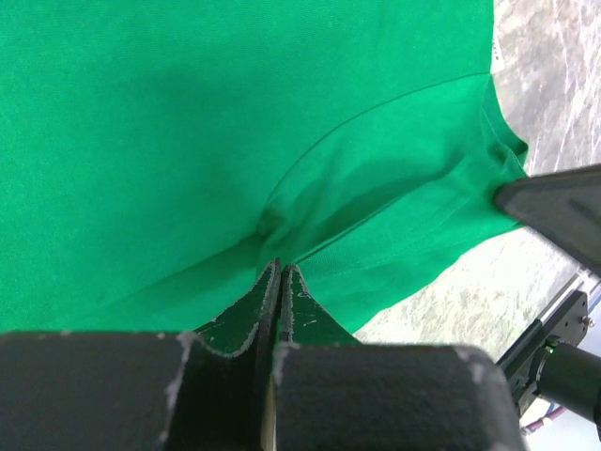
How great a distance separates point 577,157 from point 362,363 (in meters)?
0.449

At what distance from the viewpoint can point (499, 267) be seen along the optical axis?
331 mm

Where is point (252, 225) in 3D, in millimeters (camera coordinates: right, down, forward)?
(-23, -1, 184)

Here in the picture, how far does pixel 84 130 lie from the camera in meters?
0.139

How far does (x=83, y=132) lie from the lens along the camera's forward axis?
0.457ft

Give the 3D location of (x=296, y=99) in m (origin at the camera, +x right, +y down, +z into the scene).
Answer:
(-0.001, -0.064, 0.182)

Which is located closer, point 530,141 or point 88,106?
point 88,106

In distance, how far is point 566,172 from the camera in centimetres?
18.9

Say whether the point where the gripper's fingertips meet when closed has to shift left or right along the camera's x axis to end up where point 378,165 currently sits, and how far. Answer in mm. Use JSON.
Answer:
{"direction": "right", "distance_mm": 53}

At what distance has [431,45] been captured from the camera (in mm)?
221

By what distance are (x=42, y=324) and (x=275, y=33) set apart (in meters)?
0.162

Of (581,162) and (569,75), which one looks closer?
(569,75)

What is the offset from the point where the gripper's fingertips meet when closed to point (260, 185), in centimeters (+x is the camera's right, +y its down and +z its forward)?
(-1.3, -3.8, 3.2)

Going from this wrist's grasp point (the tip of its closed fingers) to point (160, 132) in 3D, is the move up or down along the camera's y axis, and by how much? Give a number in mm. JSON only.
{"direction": "up", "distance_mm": 58}

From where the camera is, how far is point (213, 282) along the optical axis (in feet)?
0.595

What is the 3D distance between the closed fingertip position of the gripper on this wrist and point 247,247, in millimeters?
43

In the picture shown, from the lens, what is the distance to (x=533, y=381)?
0.390m

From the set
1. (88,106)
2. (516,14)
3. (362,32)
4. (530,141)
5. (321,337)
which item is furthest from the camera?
(530,141)

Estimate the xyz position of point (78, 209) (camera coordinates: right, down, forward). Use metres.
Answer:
(-0.087, -0.007, 0.144)

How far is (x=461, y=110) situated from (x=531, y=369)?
0.306 meters

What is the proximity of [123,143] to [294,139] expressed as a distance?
0.079 meters

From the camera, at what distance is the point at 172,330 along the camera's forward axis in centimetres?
18.3

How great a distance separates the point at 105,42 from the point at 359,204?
14.4 centimetres

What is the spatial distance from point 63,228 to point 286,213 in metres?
0.099

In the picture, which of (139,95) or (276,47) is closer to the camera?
(139,95)

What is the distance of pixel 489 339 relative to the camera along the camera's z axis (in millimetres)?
348

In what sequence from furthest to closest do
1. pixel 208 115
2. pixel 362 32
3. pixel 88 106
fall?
pixel 362 32 > pixel 208 115 > pixel 88 106
